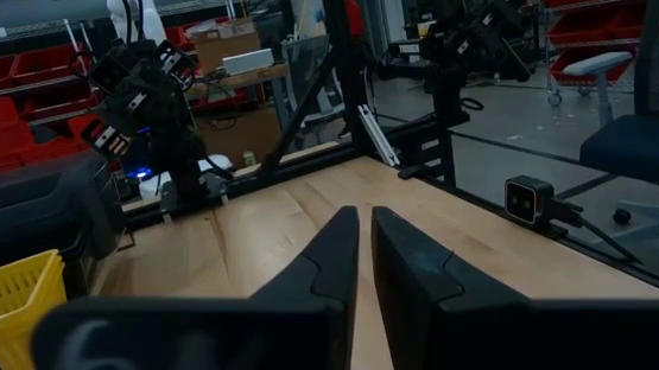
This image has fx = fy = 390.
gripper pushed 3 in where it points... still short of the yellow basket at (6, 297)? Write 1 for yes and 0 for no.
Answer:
1
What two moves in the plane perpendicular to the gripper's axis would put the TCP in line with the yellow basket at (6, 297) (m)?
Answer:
0.313 m left and 0.182 m down
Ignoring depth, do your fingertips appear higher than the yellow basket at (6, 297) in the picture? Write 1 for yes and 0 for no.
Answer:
1
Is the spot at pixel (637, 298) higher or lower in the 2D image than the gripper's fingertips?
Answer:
lower
